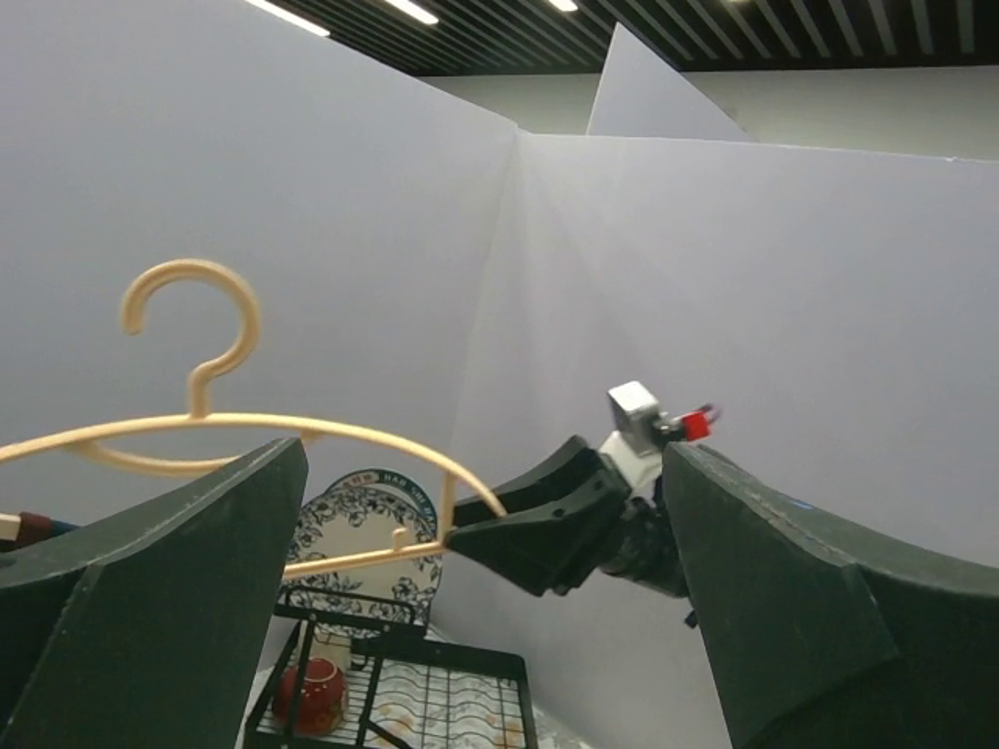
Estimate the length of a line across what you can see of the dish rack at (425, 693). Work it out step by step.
True size ≈ 42.7 cm
Opposite edges: (273, 667), (525, 667)
Size in pixels = 525 - 273 = 252 px
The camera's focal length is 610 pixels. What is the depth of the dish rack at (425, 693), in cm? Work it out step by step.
Distance from the camera = focal length · true size / size in pixels = 610 · 42.7 / 252 = 103.4 cm
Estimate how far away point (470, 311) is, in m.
1.152
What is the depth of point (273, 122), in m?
0.794
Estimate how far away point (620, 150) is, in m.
0.946
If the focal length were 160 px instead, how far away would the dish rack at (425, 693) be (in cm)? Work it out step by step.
Distance from the camera = focal length · true size / size in pixels = 160 · 42.7 / 252 = 27.1 cm
